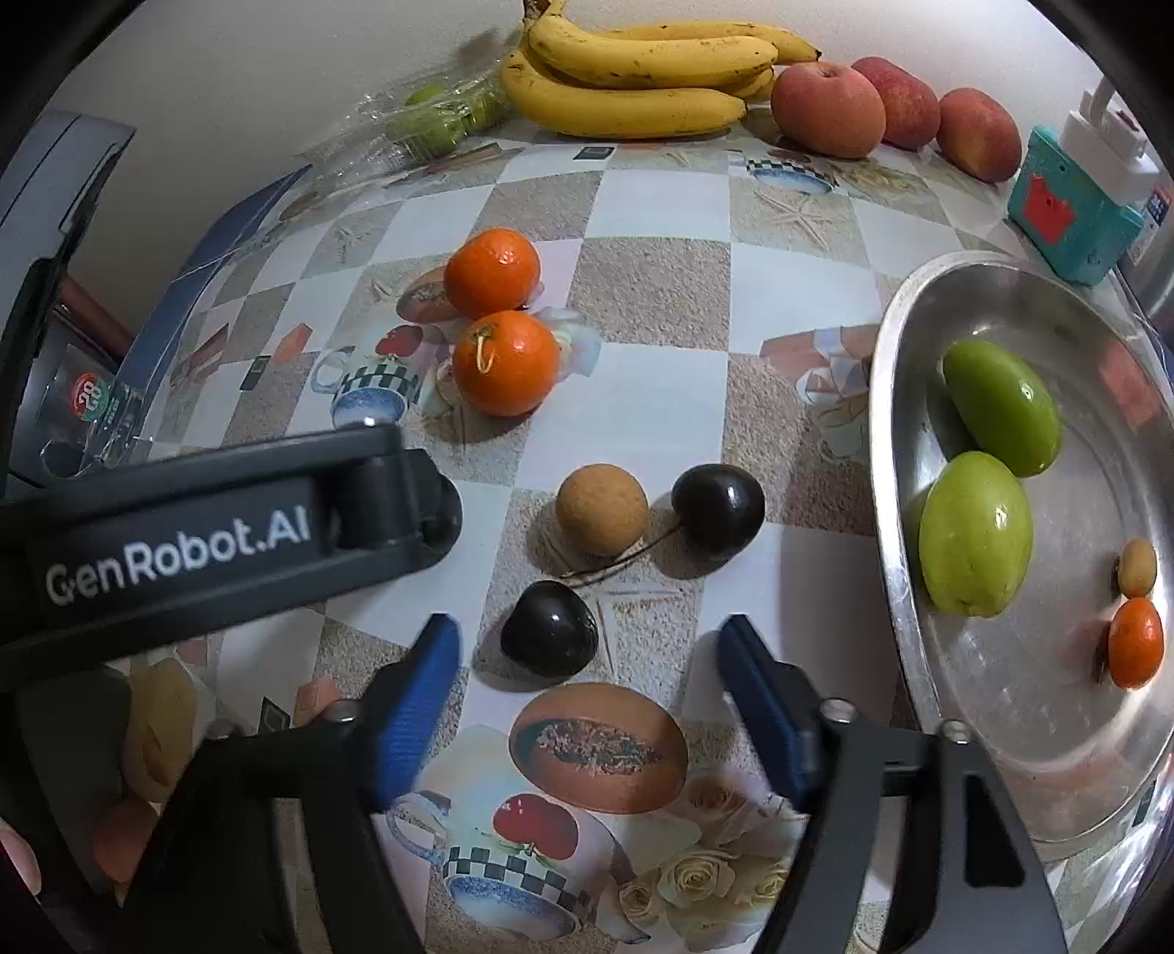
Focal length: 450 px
In camera-relative terms, what left/right, up/down and forward/back movement carries the small orange fruit at (491, 273) to the position of the cherry at (527, 820)? [inches] -> right by 0.7 inches, down by 7.3 inches and back by 1.5 inches
If the robot picked up the cherry at (527, 820) and carried it over to the small tan ball at (601, 505), would it move up or down in the image? -> up
Is the small tan ball at (601, 505) narrow enough to fit between gripper fingers opened all the way to 2.2 inches? -> yes
